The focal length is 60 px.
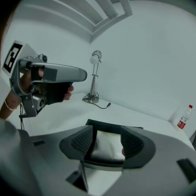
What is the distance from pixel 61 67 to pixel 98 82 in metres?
0.581

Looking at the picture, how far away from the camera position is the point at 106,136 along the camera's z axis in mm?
160

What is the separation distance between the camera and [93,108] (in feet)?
1.470

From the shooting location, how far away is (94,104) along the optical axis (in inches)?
19.68

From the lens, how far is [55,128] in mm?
229

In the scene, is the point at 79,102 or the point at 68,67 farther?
the point at 79,102

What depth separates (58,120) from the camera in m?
0.281

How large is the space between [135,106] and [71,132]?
55.0 cm

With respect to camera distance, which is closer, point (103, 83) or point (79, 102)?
point (79, 102)

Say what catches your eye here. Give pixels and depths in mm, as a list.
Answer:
- white tissues (106, 147): 127 mm

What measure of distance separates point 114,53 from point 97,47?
0.824 feet

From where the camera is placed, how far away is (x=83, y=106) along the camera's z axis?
0.446 metres

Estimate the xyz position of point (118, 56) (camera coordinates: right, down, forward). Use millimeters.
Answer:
(185, -397, 463)

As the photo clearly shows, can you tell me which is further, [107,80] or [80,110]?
[107,80]

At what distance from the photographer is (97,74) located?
620 mm

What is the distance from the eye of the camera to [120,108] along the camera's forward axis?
0.478 meters

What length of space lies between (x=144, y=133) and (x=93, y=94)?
509 mm

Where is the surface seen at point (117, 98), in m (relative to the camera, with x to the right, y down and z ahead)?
(0.191, 0.002, 0.562)
